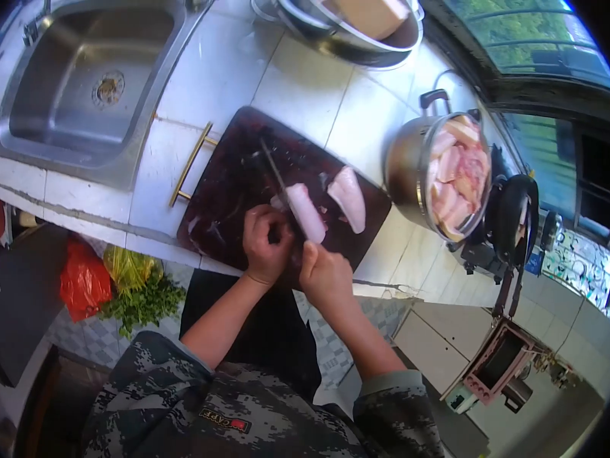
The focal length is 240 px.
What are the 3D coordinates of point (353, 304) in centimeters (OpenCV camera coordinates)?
(7.3, 11.0, 33.1)

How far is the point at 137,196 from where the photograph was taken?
0.325 meters

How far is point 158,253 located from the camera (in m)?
0.368

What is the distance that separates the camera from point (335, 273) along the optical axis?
32.2 cm

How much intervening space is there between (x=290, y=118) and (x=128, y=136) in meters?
0.287

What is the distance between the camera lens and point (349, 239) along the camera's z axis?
1.496ft

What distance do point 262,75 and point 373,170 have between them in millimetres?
284

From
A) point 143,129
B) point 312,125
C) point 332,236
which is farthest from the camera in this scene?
point 332,236

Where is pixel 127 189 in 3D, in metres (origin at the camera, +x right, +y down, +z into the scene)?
(-0.299, -0.071, 0.312)

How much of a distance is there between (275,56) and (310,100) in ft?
0.347

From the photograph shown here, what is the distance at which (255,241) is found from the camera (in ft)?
1.079

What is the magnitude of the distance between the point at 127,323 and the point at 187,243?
0.992 meters

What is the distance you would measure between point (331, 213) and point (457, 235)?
0.259 meters

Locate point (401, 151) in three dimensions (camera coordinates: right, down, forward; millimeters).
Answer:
(180, -143, 392)

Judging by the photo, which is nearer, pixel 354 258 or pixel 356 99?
pixel 356 99

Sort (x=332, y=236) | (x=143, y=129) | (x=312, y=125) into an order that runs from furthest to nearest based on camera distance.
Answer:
1. (x=332, y=236)
2. (x=312, y=125)
3. (x=143, y=129)

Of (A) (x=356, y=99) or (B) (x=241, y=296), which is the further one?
(A) (x=356, y=99)

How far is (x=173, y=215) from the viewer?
354 millimetres

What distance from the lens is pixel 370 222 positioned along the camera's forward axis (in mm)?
470

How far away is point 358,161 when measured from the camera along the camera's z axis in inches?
17.66

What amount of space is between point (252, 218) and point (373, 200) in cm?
25.5

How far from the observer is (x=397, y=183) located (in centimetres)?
42.1
